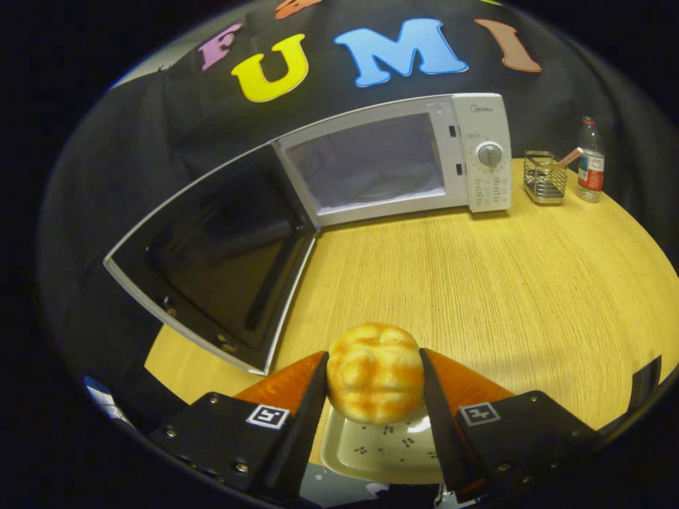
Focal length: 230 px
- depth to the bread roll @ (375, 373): 10.8 cm
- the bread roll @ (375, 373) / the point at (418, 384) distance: 2.6 cm
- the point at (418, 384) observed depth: 10.4 cm
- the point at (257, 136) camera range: 70.9 cm
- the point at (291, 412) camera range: 7.2 cm
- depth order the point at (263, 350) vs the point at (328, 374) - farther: the point at (263, 350)
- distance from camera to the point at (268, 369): 24.4 cm
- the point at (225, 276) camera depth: 24.6 cm
